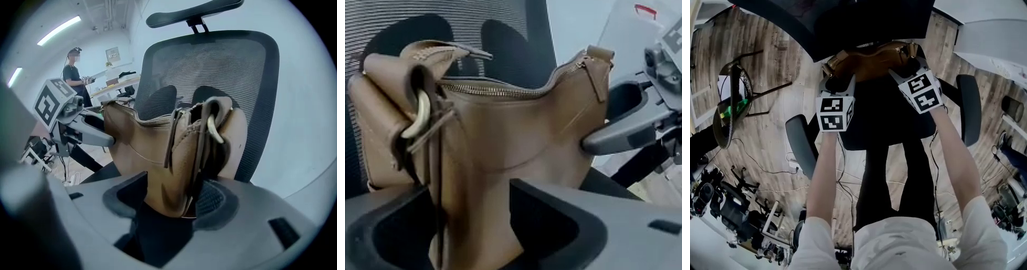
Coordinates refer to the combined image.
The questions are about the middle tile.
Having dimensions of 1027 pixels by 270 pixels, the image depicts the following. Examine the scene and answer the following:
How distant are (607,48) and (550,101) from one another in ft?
2.621

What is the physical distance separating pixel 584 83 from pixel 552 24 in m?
0.600

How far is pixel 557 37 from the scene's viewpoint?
2.145 feet

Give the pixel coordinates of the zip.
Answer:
(513, 90)

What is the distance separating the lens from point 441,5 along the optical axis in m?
0.169

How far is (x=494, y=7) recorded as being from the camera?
9.23 inches

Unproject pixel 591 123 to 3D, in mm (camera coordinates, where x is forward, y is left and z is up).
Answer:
(175, -82, 10)

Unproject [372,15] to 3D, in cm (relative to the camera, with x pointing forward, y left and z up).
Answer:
(11.2, 15.5, 13.2)

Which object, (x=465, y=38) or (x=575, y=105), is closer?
(x=575, y=105)

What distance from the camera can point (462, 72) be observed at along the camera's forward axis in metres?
0.204

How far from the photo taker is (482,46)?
22.6cm

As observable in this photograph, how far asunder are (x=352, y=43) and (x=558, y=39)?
0.745 meters

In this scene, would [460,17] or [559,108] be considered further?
[460,17]

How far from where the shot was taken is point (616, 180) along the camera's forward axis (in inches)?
15.82

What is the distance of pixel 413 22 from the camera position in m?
0.147

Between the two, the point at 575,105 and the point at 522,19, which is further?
the point at 522,19

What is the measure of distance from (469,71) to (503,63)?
0.071 metres

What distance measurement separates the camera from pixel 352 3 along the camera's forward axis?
0.092 metres
